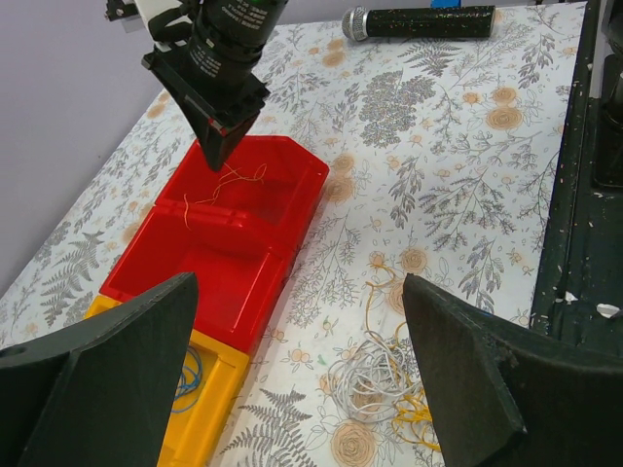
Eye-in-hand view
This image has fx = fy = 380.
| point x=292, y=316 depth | 16.4 inches |
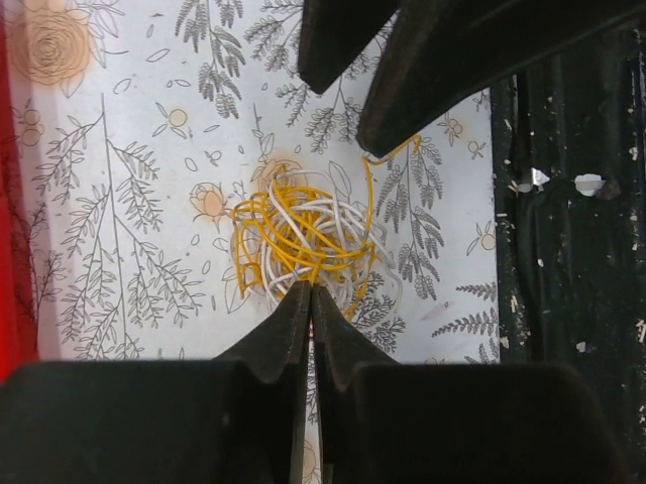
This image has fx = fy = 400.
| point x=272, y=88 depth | 8.2 inches |
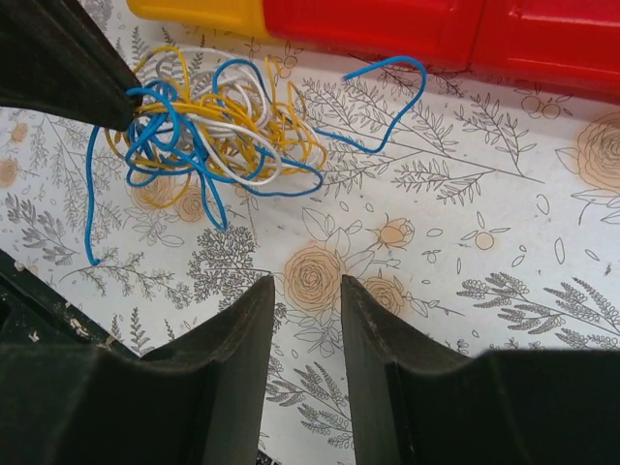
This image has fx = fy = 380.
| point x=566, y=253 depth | 7.3 inches |
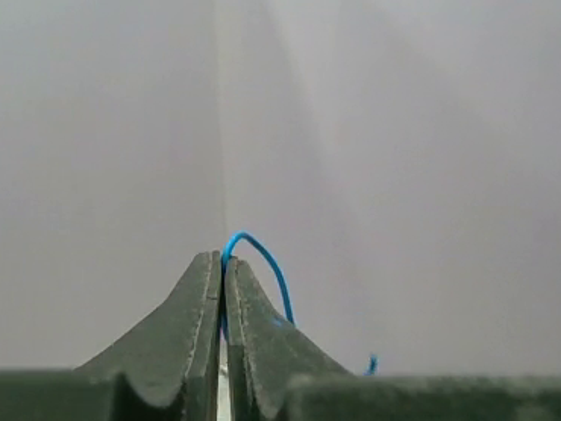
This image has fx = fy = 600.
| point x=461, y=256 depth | 33.4 inches |
